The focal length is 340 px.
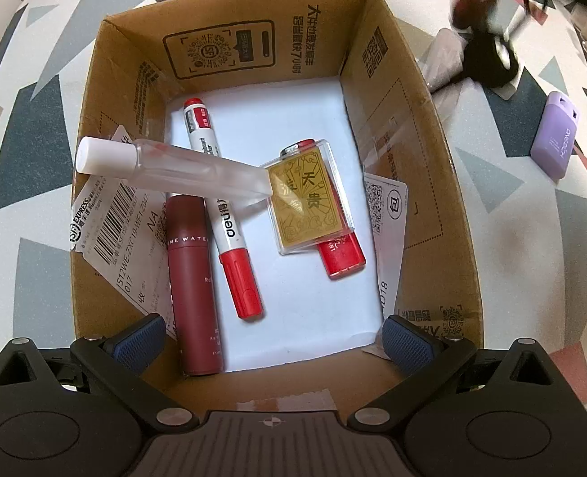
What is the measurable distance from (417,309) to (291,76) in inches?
7.08

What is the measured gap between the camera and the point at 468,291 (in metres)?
0.119

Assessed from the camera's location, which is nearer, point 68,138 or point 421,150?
point 421,150

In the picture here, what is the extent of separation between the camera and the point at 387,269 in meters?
0.191

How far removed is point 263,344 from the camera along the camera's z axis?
19.8cm

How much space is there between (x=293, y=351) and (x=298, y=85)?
0.611ft

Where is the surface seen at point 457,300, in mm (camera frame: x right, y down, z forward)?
(71, 27, 127)

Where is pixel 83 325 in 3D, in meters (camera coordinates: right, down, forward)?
(-0.085, 0.036, 0.109)

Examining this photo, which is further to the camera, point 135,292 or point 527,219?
point 527,219

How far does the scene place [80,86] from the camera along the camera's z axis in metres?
0.234

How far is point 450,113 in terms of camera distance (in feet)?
0.748

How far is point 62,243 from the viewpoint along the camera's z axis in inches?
7.95

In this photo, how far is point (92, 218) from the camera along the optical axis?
125 millimetres

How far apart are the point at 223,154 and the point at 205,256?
0.070 meters

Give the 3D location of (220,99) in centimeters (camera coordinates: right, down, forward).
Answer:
(-5.2, -10.1, 21.8)

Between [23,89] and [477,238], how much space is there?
44.9cm

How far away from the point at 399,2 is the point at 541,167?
21.3 cm

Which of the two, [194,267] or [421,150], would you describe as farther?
[194,267]

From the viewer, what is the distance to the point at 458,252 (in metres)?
0.124

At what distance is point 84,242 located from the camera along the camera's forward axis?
119 mm

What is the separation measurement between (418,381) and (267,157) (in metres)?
0.175
